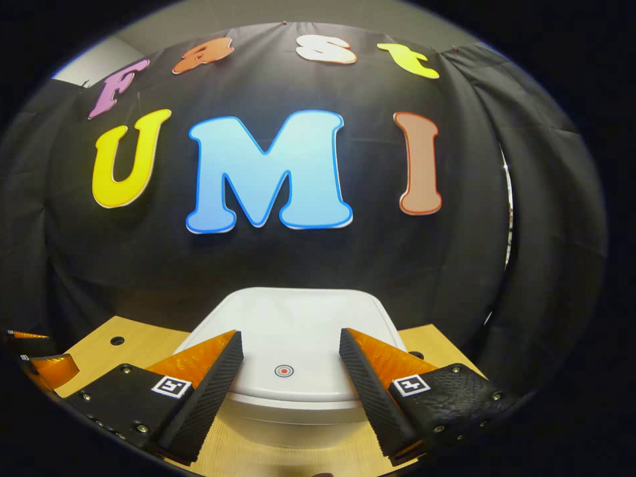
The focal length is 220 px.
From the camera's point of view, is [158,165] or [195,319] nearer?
[158,165]

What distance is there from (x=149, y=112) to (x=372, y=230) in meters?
0.743

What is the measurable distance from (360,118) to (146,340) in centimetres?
95.4

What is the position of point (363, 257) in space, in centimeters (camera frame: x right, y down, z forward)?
(11.1, 5.1, 50.6)

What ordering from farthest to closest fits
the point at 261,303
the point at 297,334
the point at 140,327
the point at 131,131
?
the point at 140,327 → the point at 131,131 → the point at 261,303 → the point at 297,334

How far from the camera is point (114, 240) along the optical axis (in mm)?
403

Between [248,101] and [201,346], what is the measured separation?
0.568 metres

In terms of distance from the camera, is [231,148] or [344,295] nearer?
[344,295]

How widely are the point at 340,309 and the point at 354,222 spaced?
0.887 feet

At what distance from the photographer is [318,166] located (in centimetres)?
43.6

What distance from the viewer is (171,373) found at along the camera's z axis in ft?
0.213

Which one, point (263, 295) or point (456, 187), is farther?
point (456, 187)

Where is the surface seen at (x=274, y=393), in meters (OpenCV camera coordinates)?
(-0.026, 0.125, 0.109)

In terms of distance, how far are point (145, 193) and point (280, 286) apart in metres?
0.449

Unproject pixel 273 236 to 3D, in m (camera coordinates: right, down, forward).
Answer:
(-0.096, -0.006, 0.459)

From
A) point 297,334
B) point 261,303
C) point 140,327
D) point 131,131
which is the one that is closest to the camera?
point 297,334

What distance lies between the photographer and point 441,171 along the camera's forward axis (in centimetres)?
49.5

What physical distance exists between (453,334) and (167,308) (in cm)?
100.4

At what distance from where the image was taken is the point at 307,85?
420 mm

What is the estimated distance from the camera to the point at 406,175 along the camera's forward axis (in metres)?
0.478

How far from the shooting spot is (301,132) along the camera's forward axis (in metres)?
0.422

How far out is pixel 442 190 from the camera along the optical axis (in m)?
0.506

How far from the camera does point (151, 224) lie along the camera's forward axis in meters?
0.417
